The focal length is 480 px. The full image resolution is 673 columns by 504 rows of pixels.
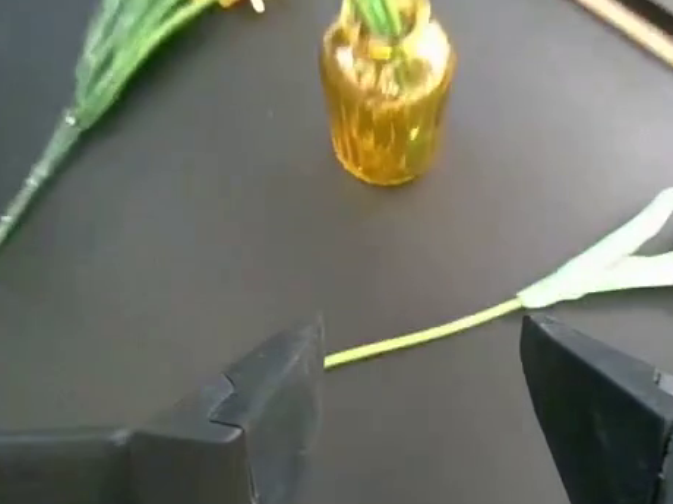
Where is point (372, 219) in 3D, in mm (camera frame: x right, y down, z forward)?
(21, -18, 264)

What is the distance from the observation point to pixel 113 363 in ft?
0.829

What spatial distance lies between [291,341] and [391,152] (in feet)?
0.532

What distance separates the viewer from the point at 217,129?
29.0 centimetres

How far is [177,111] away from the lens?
296 mm

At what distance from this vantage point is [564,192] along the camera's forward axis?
258 mm

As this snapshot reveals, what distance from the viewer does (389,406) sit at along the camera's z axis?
0.761 feet

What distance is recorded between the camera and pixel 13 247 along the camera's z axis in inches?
10.93

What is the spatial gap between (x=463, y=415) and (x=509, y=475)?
0.113ft

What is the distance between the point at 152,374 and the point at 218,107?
0.157 metres

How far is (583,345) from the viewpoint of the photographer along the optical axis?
0.081 metres

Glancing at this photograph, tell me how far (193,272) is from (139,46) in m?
0.141

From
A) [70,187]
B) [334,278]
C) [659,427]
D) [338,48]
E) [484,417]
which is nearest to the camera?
[659,427]

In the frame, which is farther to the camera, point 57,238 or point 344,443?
point 57,238

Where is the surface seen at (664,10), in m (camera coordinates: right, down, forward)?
(0.208, -0.154, 0.277)

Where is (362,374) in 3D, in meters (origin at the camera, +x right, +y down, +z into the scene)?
(0.013, 0.062, 0.238)

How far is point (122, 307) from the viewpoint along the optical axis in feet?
0.858

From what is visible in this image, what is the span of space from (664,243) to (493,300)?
103mm

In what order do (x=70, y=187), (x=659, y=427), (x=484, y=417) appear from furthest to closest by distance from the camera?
(x=70, y=187)
(x=484, y=417)
(x=659, y=427)

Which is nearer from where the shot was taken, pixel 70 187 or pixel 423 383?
pixel 423 383

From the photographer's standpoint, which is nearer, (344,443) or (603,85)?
(344,443)

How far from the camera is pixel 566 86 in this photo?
0.917ft

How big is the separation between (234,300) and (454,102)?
17.2cm
